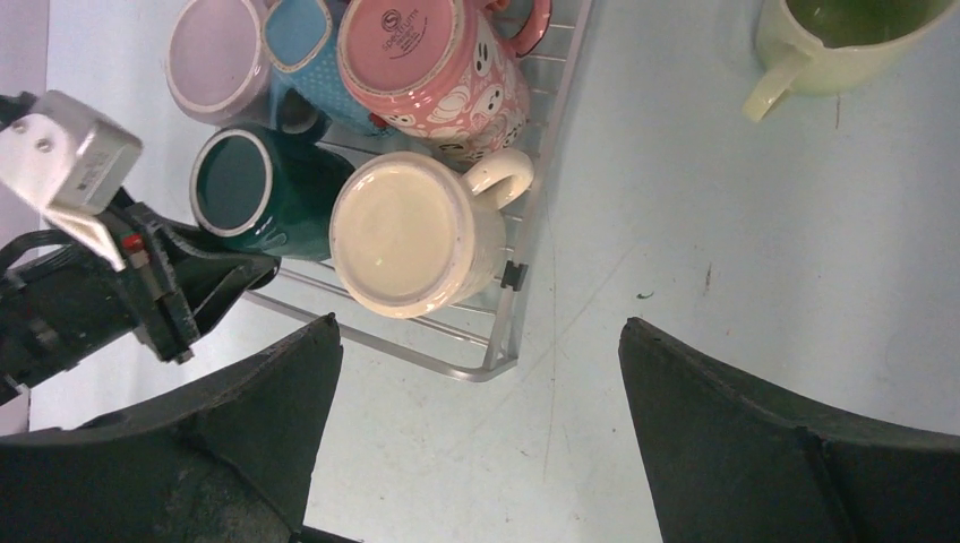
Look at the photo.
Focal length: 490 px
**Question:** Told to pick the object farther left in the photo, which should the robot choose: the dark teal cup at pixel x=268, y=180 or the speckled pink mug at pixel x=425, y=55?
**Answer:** The dark teal cup.

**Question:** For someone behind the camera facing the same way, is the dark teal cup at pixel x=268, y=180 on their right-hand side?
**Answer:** No.

